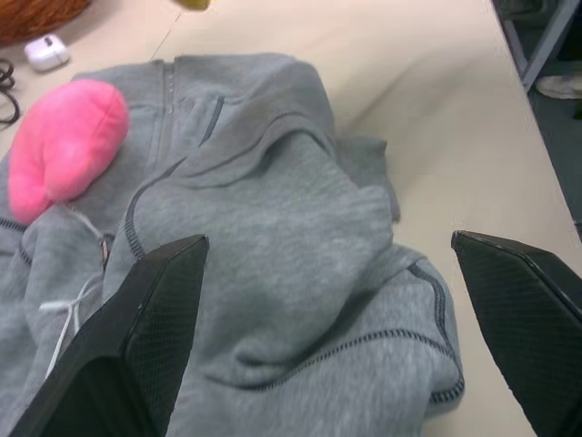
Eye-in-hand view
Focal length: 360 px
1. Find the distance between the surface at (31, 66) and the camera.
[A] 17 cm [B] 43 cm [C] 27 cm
B
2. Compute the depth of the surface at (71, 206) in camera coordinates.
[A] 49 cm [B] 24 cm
B
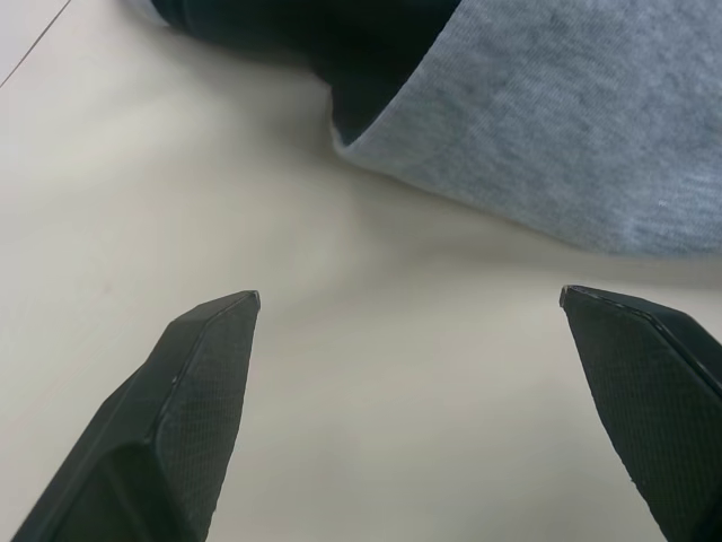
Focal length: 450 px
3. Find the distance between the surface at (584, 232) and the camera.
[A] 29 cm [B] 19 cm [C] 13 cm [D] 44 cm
C
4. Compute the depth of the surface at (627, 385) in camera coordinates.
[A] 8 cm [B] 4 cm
A
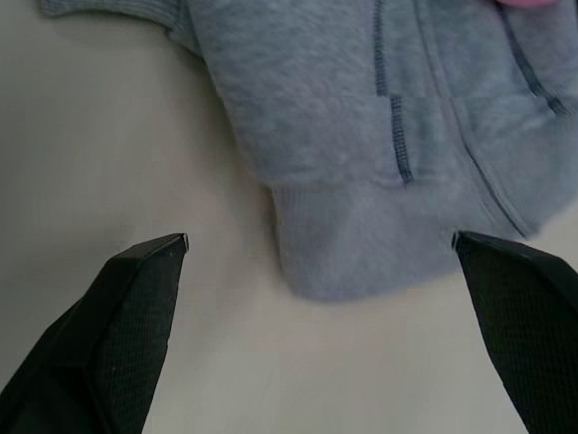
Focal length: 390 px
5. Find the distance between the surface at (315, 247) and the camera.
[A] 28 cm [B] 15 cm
B
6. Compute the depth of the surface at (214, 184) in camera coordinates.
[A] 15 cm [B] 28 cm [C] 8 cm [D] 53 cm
A
